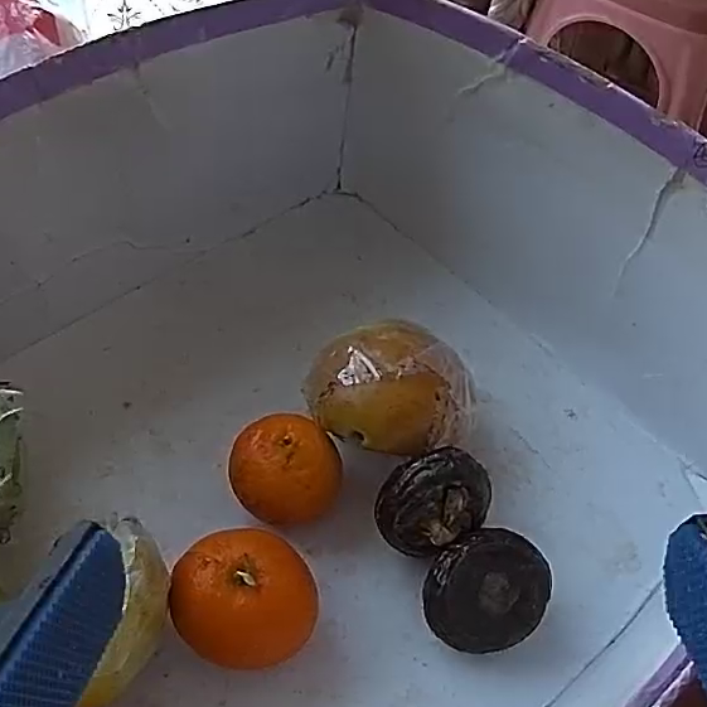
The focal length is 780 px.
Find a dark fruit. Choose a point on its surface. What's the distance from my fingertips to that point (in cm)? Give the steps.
Where the fingertips would meet: pixel (406, 541), depth ≈ 12.9 cm
Dark fruit: pixel (489, 585), depth ≈ 22.9 cm
Forward = object depth − fingertip depth = 22.9 − 12.9 = 10.0 cm
Right of the fingertips ≈ 2.6 cm
Down from the fingertips ≈ 4.3 cm
Straight-line distance = √(forward² + right² + down²) = √(10.0² + 2.6² + 4.3²) = 11.2 cm
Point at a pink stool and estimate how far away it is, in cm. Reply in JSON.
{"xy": [684, 5], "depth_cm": 91.9}
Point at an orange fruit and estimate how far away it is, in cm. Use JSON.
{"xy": [243, 591], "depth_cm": 20.6}
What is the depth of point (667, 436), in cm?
29.6
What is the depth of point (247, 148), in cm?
32.6
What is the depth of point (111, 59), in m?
0.257
